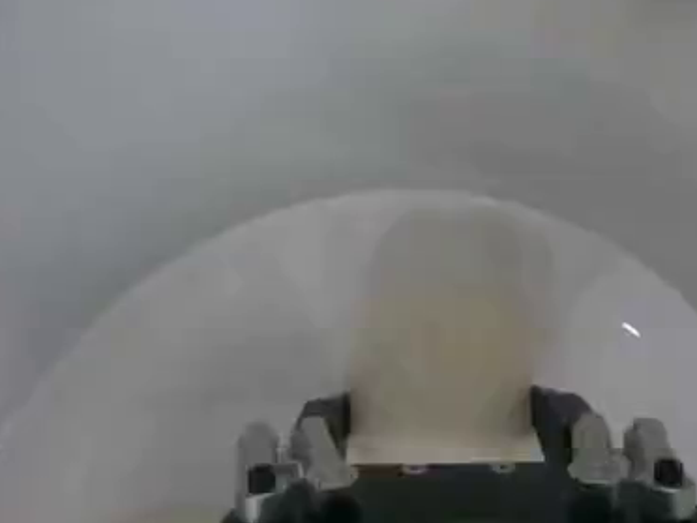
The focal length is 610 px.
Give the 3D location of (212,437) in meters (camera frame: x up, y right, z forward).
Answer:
(-0.064, -0.048, 0.227)

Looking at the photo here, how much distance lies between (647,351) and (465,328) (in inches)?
3.26

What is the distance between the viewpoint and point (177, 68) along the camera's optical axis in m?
0.240

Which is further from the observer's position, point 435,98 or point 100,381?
point 435,98

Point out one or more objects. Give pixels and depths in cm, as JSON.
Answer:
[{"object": "pale bun", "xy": [444, 330], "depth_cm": 20.4}]

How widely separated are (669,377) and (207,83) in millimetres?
214

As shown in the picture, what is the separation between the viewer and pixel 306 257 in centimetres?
22.1

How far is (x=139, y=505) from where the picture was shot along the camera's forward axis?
224mm

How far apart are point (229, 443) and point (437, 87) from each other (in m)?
0.159

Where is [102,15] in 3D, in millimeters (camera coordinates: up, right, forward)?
(92, -92, 239)

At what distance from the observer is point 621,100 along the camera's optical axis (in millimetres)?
252

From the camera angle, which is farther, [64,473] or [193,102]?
[193,102]

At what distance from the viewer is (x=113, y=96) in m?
0.238

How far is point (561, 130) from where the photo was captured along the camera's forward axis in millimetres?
249

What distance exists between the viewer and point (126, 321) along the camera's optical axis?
0.214 meters

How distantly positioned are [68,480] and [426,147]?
176 millimetres

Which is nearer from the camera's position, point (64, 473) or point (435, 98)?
point (64, 473)

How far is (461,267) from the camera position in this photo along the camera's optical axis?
22.5 centimetres
